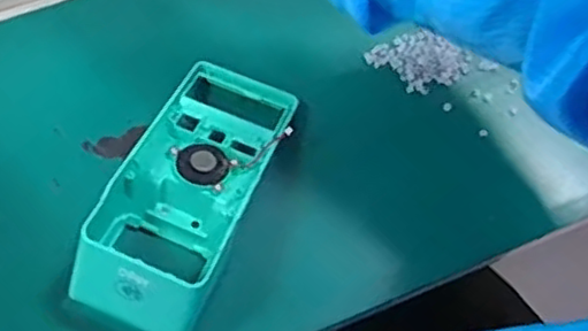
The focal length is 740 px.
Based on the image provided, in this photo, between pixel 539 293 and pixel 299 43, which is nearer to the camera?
pixel 299 43

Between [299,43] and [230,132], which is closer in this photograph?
[230,132]

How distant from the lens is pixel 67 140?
20.45 inches

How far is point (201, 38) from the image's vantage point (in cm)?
54.7

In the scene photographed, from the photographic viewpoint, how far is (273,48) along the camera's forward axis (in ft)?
1.80

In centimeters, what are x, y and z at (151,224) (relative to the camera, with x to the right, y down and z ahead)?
(-9.3, 3.9, 48.0)

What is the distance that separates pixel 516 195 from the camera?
0.53m

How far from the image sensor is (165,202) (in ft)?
1.58

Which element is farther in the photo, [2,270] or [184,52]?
[184,52]

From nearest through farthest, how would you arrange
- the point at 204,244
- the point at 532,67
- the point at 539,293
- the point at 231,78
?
1. the point at 532,67
2. the point at 204,244
3. the point at 231,78
4. the point at 539,293

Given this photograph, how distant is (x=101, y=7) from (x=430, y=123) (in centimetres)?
25.9

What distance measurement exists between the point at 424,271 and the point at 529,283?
0.24 metres

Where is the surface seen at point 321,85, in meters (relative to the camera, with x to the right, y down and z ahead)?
(0.020, -0.059, 0.544)

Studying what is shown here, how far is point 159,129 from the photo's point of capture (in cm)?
49.3

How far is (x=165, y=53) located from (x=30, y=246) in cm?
17.0

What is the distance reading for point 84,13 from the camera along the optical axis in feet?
1.78

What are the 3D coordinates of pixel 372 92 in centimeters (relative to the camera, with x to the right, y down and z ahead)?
(5.7, -5.4, 54.4)

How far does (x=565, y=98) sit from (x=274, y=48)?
23.0 centimetres

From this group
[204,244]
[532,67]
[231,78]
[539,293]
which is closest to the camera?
[532,67]

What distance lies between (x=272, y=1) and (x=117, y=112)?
0.468 feet

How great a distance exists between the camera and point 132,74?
538 mm

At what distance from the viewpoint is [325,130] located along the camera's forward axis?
53.6cm

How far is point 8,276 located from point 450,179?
311 millimetres
